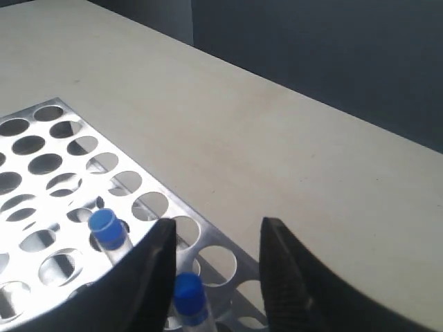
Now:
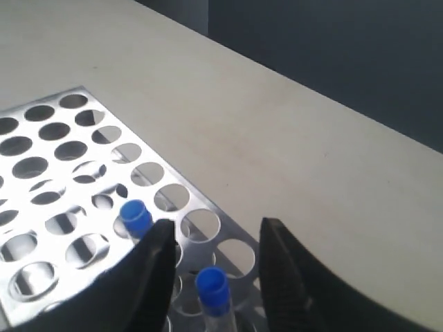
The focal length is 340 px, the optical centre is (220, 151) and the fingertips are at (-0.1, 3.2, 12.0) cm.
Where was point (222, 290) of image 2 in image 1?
[200, 298]
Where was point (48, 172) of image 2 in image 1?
[21, 187]
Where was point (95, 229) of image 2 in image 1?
[69, 244]
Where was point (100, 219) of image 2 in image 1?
[75, 233]
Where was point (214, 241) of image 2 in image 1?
[195, 248]
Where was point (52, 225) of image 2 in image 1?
[25, 243]
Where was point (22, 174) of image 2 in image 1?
out of view
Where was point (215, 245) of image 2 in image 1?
[197, 252]
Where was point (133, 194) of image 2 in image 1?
[109, 205]
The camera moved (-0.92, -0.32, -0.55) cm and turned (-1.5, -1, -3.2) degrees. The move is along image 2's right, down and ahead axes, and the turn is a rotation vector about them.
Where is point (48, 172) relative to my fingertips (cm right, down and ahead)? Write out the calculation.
In image 1: (21, 187)
Lens distortion: small
With the camera's turn undone = (21, 187) rotated by (1.5, 1, 3.2) degrees = (28, 167)
Parallax in x = 28 - 48 = -20 px
Pixels from centre = 28 - 220 = -192 px
Depth = (focal length × move right - pixels from centre × move ahead) / parallax = (340 × (-0.92) - (-192) × (-0.55)) / (-20) = (-312.8 - 105.6) / (-20) = -418.4 / (-20) = 20.9 cm
Right of the camera = (x - centre x) × depth / focal length = (48 - 220) × 20.9 / 340 = -10.6 cm
Down from the camera = (y - centre y) × depth / focal length = (172 - 151) × 20.9 / 340 = 1.3 cm
From the fingertips = (right, down, depth) - fingertips = (-10.6, 1.3, 20.9) - (-0.1, 3.2, 12.0) = (-10.5, -1.9, 8.9) cm
Would closing now pinch that exact spot? no
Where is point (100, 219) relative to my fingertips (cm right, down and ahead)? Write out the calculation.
In image 1: (75, 233)
Lens distortion: small
With the camera's turn undone = (75, 233) rotated by (1.5, 1, 3.2) degrees = (79, 215)
Parallax in x = 79 - 100 = -21 px
Pixels from centre = 79 - 220 = -141 px
Depth = (focal length × move right - pixels from centre × move ahead) / parallax = (340 × (-0.92) - (-141) × (-0.55)) / (-21) = (-312.8 - 77.55) / (-21) = -390.35 / (-21) = 18.6 cm
Right of the camera = (x - centre x) × depth / focal length = (100 - 220) × 18.6 / 340 = -6.6 cm
Down from the camera = (y - centre y) × depth / focal length = (219 - 151) × 18.6 / 340 = 3.7 cm
From the fingertips = (right, down, depth) - fingertips = (-6.6, 3.7, 18.6) - (-0.1, 3.2, 12.0) = (-6.5, 0.5, 6.6) cm
Would closing now pinch that exact spot? no
